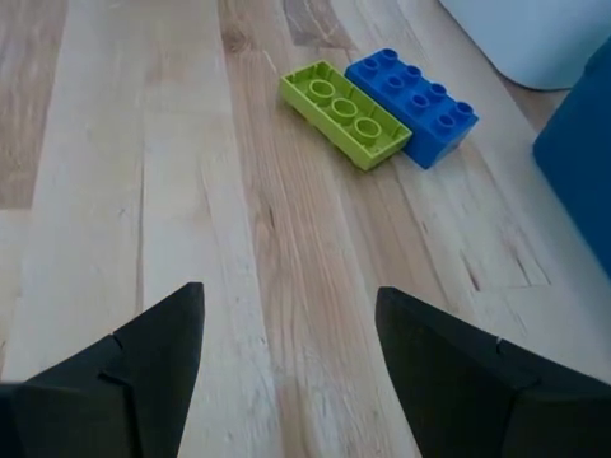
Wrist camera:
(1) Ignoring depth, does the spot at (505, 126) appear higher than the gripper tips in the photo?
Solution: Yes.
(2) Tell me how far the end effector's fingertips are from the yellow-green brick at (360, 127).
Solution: My estimate: 12.5 cm.
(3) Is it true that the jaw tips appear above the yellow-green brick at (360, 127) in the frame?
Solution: No.
